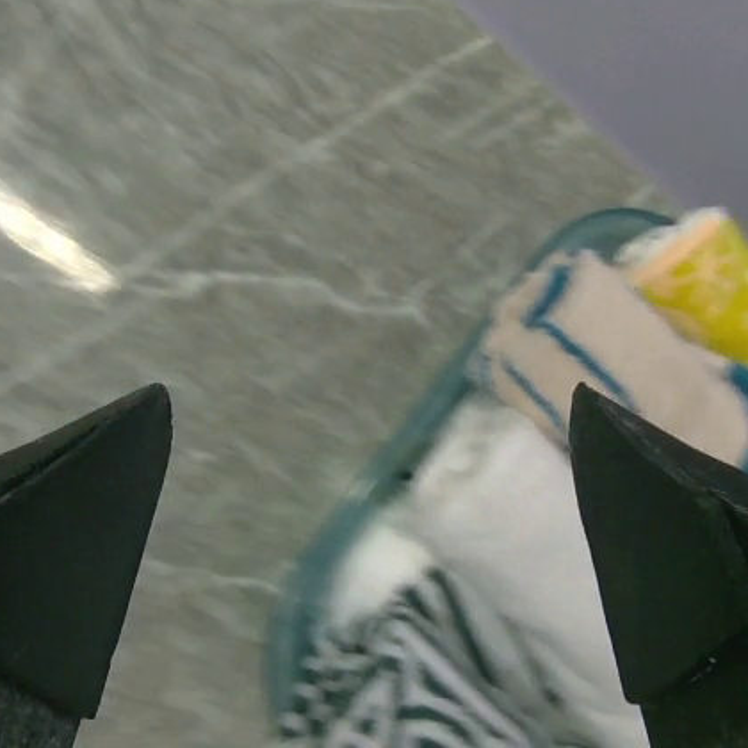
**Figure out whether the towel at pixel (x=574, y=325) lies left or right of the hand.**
right

